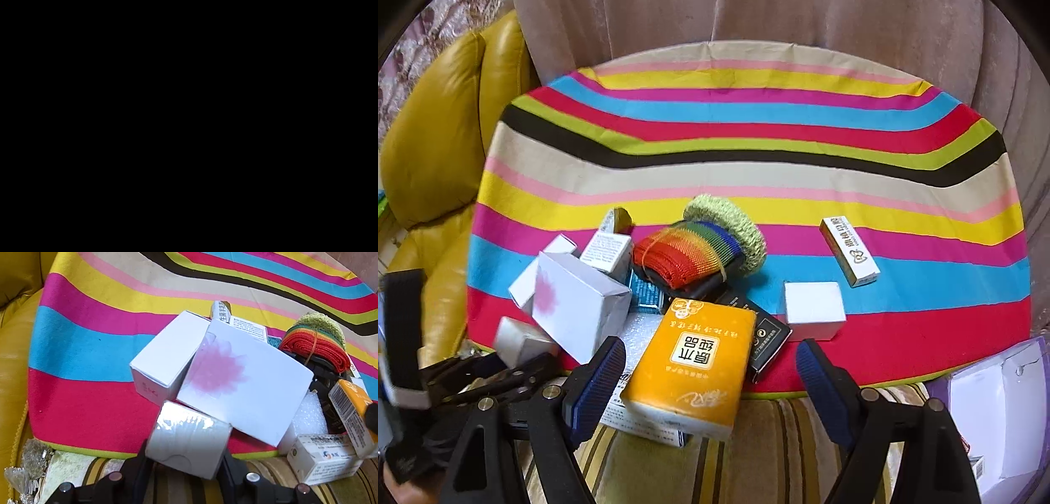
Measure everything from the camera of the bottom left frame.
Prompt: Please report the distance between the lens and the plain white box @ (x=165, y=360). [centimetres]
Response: Approx. 12.7 cm.

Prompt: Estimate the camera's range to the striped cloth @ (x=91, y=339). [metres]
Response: Approx. 0.174 m.

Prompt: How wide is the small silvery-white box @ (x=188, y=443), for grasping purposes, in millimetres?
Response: Approx. 39 mm.

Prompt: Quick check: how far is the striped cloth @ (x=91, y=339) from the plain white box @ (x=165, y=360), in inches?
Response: Approx. 4.4 in.

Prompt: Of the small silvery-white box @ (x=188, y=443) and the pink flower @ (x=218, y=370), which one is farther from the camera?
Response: The pink flower.

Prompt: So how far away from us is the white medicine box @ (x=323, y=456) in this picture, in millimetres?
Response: Approx. 86 mm.

